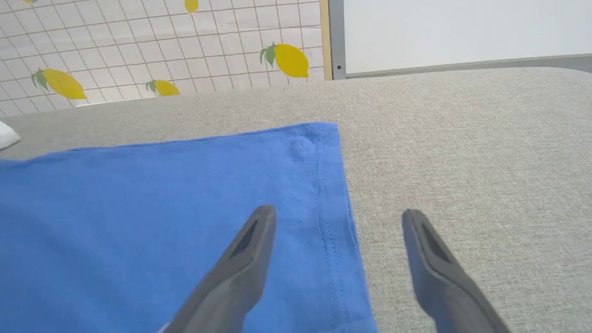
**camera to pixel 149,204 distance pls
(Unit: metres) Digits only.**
0.206

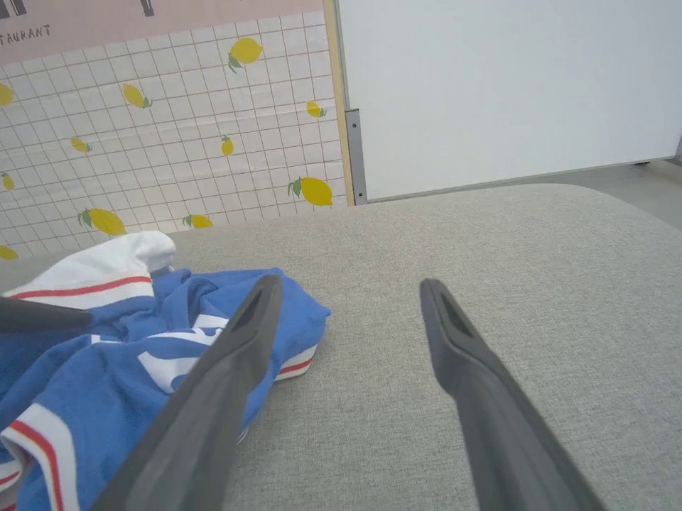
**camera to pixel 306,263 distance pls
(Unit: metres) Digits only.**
0.332

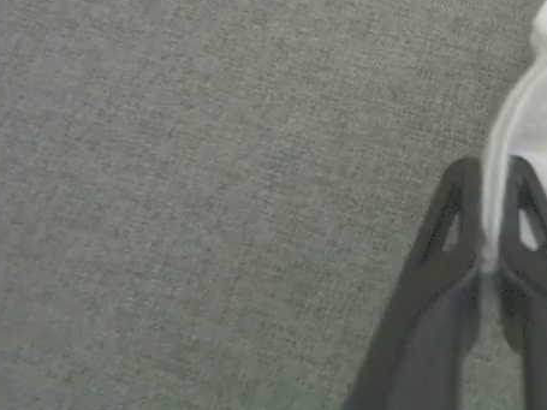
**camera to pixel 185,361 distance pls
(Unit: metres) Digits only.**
0.144

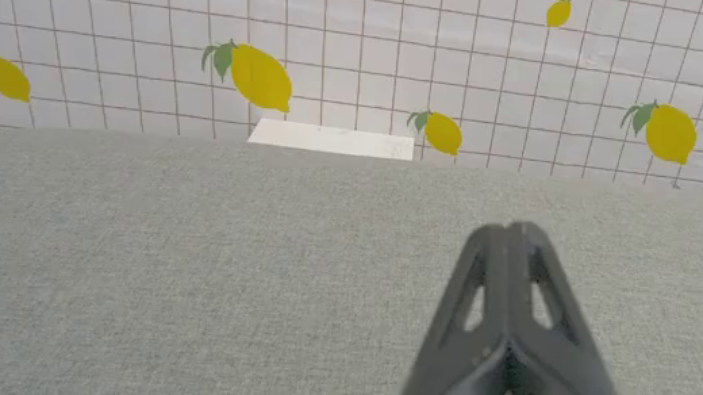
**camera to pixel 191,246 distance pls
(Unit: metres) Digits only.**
0.327

